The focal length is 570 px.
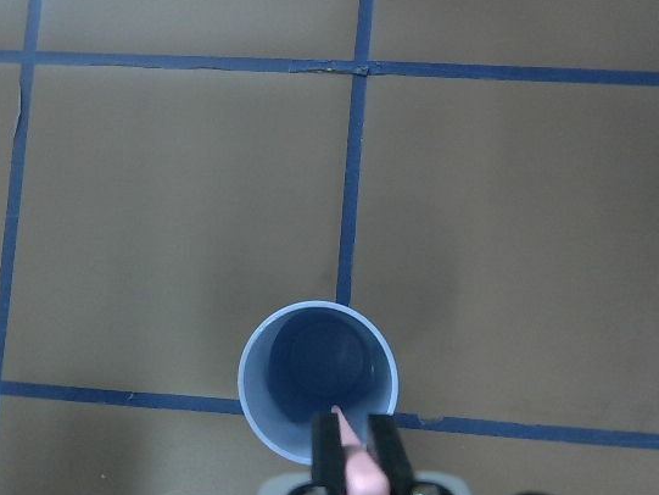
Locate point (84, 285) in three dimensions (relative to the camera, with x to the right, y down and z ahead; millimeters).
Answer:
(-173, 27, 394)

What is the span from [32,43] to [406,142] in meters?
0.283

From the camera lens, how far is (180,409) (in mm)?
384

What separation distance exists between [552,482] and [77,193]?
14.80 inches

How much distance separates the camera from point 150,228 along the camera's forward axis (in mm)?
395

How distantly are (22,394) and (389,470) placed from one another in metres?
0.353

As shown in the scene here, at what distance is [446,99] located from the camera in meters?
0.391

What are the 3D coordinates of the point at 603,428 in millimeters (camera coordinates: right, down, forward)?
(176, 116, 370)

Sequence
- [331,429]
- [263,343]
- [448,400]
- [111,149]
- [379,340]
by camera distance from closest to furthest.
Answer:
[331,429], [379,340], [263,343], [448,400], [111,149]

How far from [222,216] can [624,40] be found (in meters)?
0.299

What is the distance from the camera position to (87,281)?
0.394m

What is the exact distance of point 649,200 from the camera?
38.0cm

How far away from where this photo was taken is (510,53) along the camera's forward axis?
39.2 cm

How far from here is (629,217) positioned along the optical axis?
0.380m

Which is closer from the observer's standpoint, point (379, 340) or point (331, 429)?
point (331, 429)

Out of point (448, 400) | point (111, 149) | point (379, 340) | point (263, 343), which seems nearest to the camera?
point (379, 340)

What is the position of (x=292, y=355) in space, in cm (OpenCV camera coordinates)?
(-2.5, 7.3, 38.2)

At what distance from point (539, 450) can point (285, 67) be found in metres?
0.308

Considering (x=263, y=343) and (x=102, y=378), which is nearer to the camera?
(x=263, y=343)

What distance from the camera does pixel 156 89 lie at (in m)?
0.402

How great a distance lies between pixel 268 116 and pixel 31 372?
0.805 feet

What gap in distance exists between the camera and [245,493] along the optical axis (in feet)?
1.241

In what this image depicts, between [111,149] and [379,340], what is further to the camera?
[111,149]
